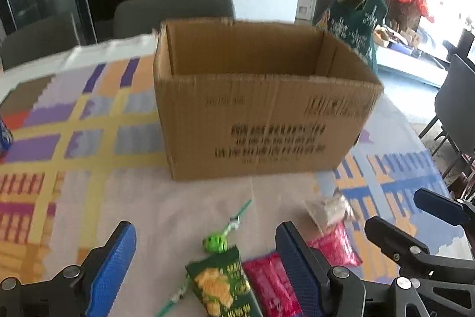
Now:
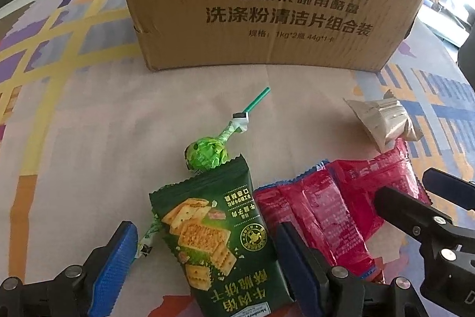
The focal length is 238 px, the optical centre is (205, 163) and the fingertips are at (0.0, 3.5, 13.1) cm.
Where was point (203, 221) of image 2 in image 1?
[216, 280]
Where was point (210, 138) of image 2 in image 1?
[217, 234]
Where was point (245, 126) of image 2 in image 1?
[237, 225]
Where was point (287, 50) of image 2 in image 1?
[267, 167]
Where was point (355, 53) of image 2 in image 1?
[315, 162]
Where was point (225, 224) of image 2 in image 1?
[227, 280]
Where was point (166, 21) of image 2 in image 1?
[188, 156]
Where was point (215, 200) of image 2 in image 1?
[221, 269]
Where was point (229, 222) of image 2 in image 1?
[229, 280]
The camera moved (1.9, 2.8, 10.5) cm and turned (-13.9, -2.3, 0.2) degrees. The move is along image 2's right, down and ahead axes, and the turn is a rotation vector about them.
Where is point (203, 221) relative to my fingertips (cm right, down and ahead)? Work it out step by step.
Match in image 1: (216, 280)
Lens distortion: significant, but it mostly cancels in the depth
Without the rotation = (216, 280) rotated by (13.9, 2.3, -0.2) degrees = (225, 215)
Disparity in x = 225 - 203 = 22 px
Pixels from centre = 225 - 205 = 20 px
Depth = (focal length · move right - pixels from centre · move ahead) / disparity = (238 · 1.9 - 20 · 10.5) / 22 = (452.2 - 210) / 22 = 242.2 / 22 = 11.0 cm
Right of the camera = (x - centre x) · depth / focal length = (203 - 205) · 11.0 / 238 = -0.1 cm
Down from the camera = (y - centre y) · depth / focal length = (221 - 163) · 11.0 / 238 = 2.7 cm
Offset = (right, down, depth) - fingertips = (-0.1, 2.7, 11.0) - (0.0, 3.5, 13.1) = (-0.1, -0.8, -2.1) cm
Would the fingertips close on that exact spot? maybe
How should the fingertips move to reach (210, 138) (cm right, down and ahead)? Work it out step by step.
Match in image 1: (217, 234)
Lens distortion: too large to triangulate
Depth ≈ 13.6 cm
Right of the camera = (x - centre x) · depth / focal length = (210 - 205) · 13.6 / 238 = 0.3 cm
Down from the camera = (y - centre y) · depth / focal length = (138 - 163) · 13.6 / 238 = -1.4 cm
Offset = (right, down, depth) - fingertips = (0.3, -1.4, 13.6) - (0.0, 3.5, 13.1) = (0.3, -4.9, 0.5) cm
Would the fingertips close on that exact spot? no
